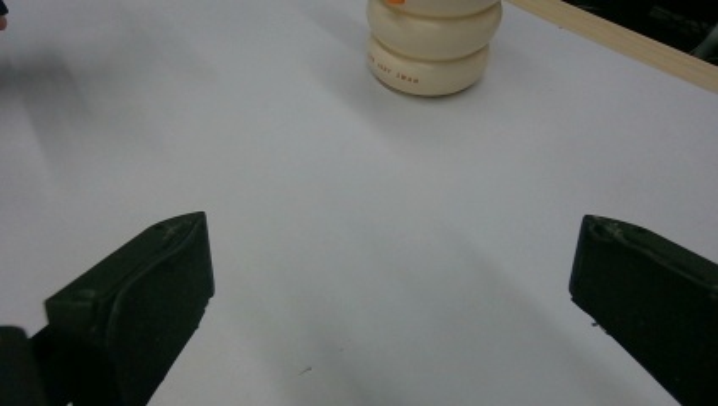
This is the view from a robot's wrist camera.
Of the surface at column 226, row 75 and the holder seen at column 432, row 46, nearest the camera position is the holder seen at column 432, row 46.
From the lens, the surface at column 403, row 41 is about 10.3 inches away.
Measured from the camera, the surface at column 317, row 102 is 11.7 inches away.
From the camera's viewpoint, the closer of the surface at column 407, row 51 and the surface at column 535, row 251 is the surface at column 535, row 251.
